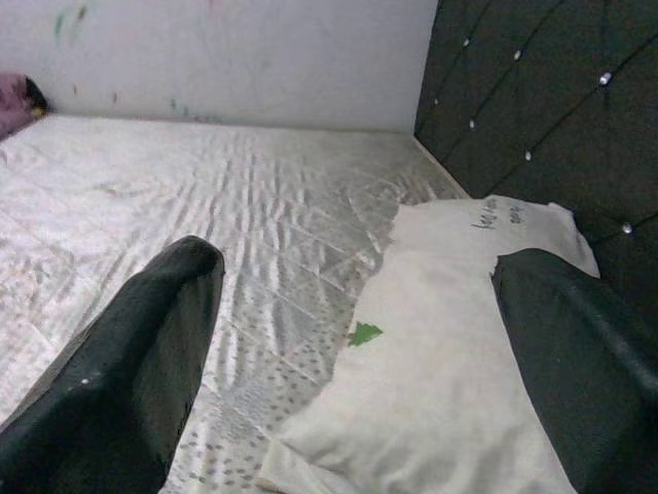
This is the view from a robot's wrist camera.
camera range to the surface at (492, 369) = 39.7 centimeters
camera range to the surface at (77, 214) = 84.9 centimeters
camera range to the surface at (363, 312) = 52.7 centimeters
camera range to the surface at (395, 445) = 37.8 centimeters
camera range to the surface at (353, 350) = 47.3 centimeters
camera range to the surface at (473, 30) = 107.6 centimeters
